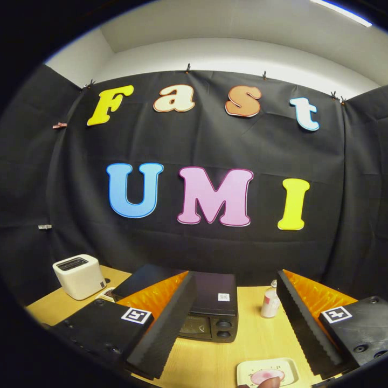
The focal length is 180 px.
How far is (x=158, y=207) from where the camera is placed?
0.86 metres

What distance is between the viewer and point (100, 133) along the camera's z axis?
0.91m

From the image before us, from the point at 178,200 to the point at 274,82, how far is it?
99.9cm

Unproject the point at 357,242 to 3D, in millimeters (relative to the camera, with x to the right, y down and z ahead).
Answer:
(866, 305, 618)

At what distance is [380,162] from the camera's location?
514 mm

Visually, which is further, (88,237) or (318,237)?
(88,237)

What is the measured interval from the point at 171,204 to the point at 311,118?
0.98 meters

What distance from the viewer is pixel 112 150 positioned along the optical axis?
2.931 ft

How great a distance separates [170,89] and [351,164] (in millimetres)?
1198

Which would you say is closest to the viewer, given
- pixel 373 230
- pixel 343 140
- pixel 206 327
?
pixel 206 327

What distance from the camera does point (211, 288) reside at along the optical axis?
16.54 inches

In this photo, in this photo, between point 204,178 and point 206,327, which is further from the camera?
point 204,178

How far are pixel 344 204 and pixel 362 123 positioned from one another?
0.62 meters

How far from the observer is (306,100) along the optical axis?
787 millimetres

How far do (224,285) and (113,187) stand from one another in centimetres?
76.4

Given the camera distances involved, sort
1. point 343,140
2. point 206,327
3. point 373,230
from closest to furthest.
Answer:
point 206,327
point 373,230
point 343,140

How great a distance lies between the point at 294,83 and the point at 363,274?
1427mm

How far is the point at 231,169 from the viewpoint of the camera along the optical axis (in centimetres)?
82.3

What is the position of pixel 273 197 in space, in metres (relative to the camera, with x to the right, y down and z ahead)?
(0.386, 0.021, 0.800)

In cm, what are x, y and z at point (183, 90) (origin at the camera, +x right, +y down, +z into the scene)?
(-10.3, -68.2, 85.8)

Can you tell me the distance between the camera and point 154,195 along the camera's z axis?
0.86 metres

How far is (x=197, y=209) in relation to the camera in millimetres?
838

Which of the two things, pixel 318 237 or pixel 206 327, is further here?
pixel 318 237
